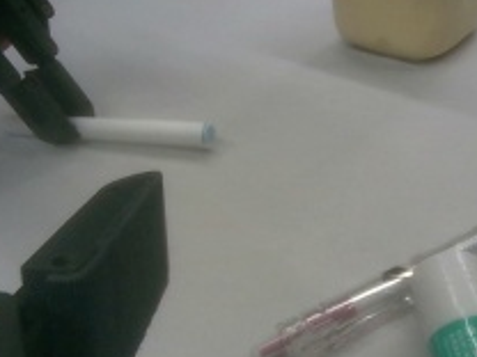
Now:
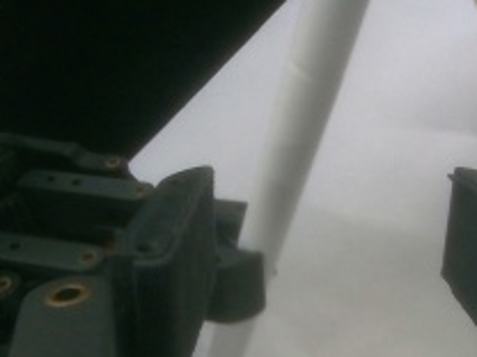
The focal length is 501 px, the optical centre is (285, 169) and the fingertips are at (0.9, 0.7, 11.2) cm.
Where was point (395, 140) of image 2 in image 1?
[243, 55]
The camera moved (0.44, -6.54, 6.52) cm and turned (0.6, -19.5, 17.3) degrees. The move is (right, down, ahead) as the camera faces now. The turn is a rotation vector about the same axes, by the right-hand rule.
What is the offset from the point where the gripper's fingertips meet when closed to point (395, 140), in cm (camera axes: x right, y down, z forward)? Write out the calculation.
In image 1: (243, 55)
Lens distortion: small
Corrected for the turn = (243, 55) rotated by (-0.6, 19.5, -17.3) degrees = (381, 50)
Parallax in y = 50 − 140 = -90 px
Pixels from centre = 50 − 169 = -119 px
Depth = (focal length × move down − pixels from centre × move ahead) / parallax = (501 × (-6.54) − (-119) × 6.52) / (-90) = (-3276.54 − (-775.88)) / (-90) = -2500.66 / (-90) = 27.8 cm
Right of the camera = (x − centre x) × depth / focal length = (395 − 285) × 27.8 / 501 = 6.1 cm
Down from the camera = (y − centre y) × depth / focal length = (140 − 169) × 27.8 / 501 = -1.6 cm
Offset = (right, down, depth) − fingertips = (6.1, -1.6, 27.8) − (0.9, 0.7, 11.2) = (5.2, -2.3, 16.6) cm
Is that point where the fingertips would close? no
